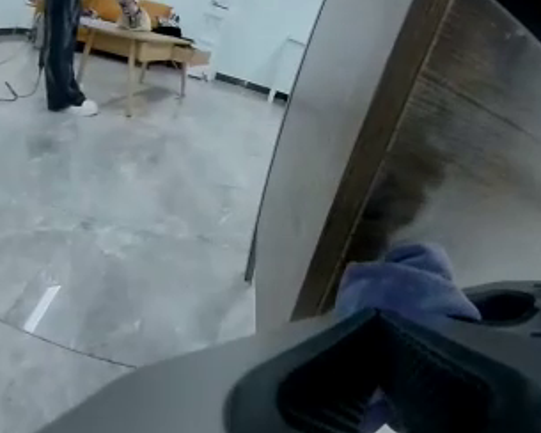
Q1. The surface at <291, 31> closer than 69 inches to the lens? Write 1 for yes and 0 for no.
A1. 0

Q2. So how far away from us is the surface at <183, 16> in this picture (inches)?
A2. About 108.8 inches.

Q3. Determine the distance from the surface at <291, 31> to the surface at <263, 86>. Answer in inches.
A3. About 30.7 inches.

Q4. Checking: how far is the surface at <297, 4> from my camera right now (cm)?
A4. About 269.2 centimetres.

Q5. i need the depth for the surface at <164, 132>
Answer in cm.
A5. About 149.4 centimetres.

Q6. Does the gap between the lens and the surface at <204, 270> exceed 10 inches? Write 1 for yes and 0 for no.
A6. 1

